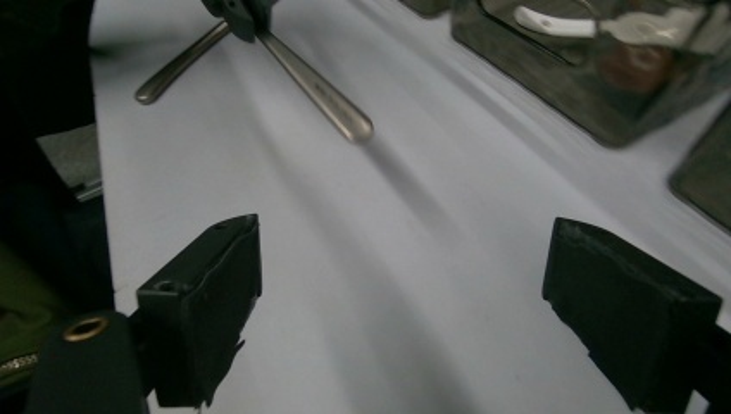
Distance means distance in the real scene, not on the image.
Measured point to point, the spot at (523, 69) and the spot at (28, 194) are 38.9 cm apart.
Measured from the camera, the spot at (28, 194) is 30.8 cm away.
The spot at (283, 349) sits 16.2 cm from the camera.
Of the spot at (523, 69) and the spot at (364, 307), the shallower in depth is the spot at (364, 307).
In camera coordinates, the spot at (709, 351) has a depth of 6.1 cm.
A string stretched from the spot at (364, 307) to the spot at (357, 256) would measure 2.6 cm.
The spot at (357, 256) lies at roughly 18.3 cm from the camera.
